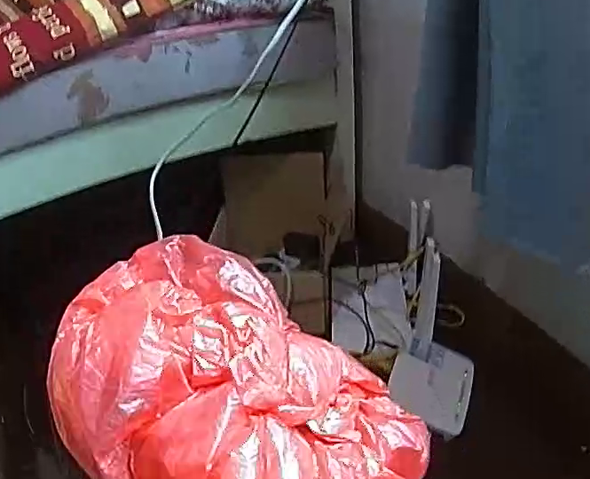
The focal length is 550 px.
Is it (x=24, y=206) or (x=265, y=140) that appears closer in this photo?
(x=24, y=206)

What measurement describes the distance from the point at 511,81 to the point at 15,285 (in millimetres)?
1006

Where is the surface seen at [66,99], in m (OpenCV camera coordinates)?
(-0.332, -0.228, 0.756)

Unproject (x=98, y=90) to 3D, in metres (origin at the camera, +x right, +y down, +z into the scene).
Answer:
(-0.288, -0.243, 0.777)

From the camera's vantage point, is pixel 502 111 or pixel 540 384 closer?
pixel 502 111

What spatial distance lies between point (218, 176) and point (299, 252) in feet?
0.744

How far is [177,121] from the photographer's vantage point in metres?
0.870

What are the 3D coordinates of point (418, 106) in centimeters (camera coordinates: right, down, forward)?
(13.6, -15.5, 59.4)

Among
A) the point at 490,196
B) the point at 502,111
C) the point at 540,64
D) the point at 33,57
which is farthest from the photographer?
the point at 33,57

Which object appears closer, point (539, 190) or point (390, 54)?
point (539, 190)

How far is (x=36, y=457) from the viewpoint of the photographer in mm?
674

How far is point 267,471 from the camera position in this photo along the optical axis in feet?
0.277

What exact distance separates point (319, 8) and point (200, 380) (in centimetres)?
90.5

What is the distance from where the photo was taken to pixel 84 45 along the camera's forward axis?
73.9 centimetres

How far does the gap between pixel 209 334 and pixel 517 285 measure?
2.463 feet

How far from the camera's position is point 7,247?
3.321 ft

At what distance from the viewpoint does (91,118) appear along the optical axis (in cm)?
79.2

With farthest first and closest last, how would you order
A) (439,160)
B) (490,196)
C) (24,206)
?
(24,206)
(439,160)
(490,196)

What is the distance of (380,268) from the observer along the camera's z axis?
97.6 centimetres

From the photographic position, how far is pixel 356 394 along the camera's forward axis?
102mm

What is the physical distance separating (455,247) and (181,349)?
84.0 cm

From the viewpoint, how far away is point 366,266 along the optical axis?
98.6cm

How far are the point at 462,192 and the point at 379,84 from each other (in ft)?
0.843
